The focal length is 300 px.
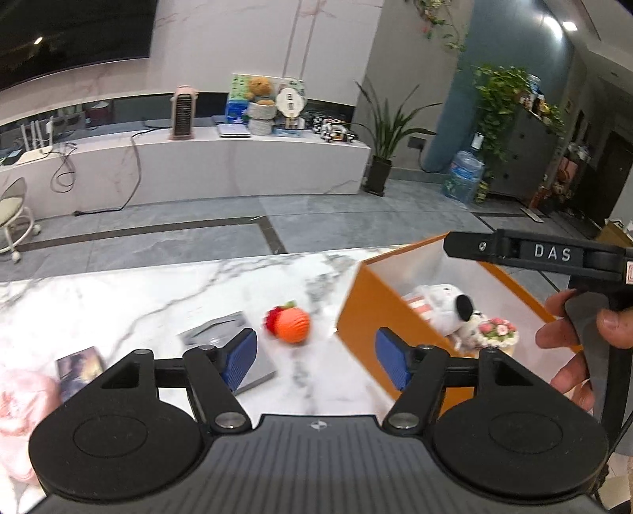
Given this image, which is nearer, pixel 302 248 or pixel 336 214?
pixel 302 248

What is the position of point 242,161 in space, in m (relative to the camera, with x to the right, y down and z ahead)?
(-0.360, -0.487, 1.308)

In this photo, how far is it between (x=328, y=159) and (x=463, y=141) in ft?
4.691

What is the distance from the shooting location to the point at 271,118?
1.325 meters

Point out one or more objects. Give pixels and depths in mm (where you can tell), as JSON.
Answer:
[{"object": "pink plush", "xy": [20, 399]}, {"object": "marble table", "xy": [119, 301], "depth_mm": 330}, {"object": "card", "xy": [79, 372], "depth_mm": 217}, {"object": "grey flat case", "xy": [222, 336]}, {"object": "crochet fruit", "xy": [292, 325], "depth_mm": 330}]

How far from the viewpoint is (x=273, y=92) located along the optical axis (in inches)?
51.25

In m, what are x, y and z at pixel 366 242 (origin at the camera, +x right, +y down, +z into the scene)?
(0.220, -0.105, 1.345)

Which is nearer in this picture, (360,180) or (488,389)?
(488,389)

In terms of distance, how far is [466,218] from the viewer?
1.895 metres

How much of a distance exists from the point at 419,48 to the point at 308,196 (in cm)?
127.5

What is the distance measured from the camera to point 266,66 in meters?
1.258

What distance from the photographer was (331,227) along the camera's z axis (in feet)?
4.506

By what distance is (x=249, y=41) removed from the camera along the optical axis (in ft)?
3.710

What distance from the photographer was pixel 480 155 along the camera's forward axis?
2045 mm

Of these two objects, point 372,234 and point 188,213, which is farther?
point 372,234

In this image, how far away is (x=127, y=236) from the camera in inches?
40.18

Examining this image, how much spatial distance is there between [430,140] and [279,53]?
1.340m

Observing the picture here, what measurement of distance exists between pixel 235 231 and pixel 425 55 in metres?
1.683
